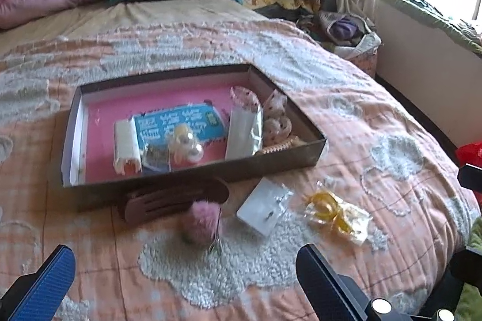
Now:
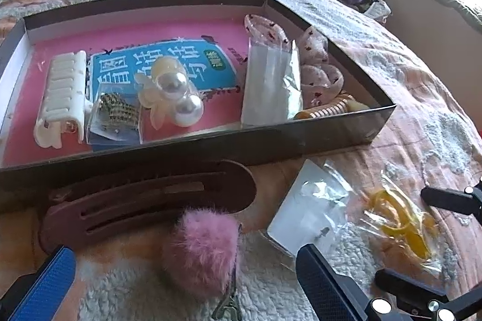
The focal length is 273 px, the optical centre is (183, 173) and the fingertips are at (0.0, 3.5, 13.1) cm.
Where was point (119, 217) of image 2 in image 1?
[161, 207]
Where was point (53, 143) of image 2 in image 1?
[121, 171]
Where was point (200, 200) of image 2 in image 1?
[200, 196]
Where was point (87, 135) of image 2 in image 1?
[141, 167]
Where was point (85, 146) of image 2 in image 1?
[139, 173]
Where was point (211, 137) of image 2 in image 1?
[207, 167]
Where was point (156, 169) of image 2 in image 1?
[178, 183]
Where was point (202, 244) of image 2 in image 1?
[201, 214]
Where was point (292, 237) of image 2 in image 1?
[252, 218]
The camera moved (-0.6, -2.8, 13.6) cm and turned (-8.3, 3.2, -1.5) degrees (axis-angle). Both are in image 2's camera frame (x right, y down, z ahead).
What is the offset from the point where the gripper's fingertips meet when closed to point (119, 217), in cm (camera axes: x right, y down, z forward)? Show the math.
Match in image 1: (161, 207)
Lens distortion: small
With the camera's turn undone = (161, 207) rotated by (8.3, -3.2, 1.5) degrees = (145, 167)
Disparity in y = 167 - 217 = -50 px
Pixels from centre = 167 - 173 = -6 px
Depth = (focal length · move down - pixels from centre · move ahead) / disparity = (273 · (-2.8) - (-6) · 13.6) / (-50) = (-764.4 - (-81.6)) / (-50) = -682.8 / (-50) = 13.7 cm
Right of the camera ≈ -3.3 cm
Down from the camera ≈ 2.3 cm
Offset = (right, down, depth) - fingertips = (-3.3, 2.3, 13.7) - (0.0, 3.5, 13.1) = (-3.3, -1.2, 0.6) cm
Would closing now pinch that exact spot? maybe
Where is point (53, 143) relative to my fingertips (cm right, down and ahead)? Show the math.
Match in image 1: (121, 171)
Lens distortion: too large to triangulate
Depth ≈ 14.2 cm
Right of the camera ≈ -7.4 cm
Down from the camera ≈ -1.7 cm
Offset = (right, down, depth) - fingertips = (-7.4, -1.7, 14.2) - (0.0, 3.5, 13.1) = (-7.4, -5.2, 1.1) cm
Would closing now pinch that exact spot? no
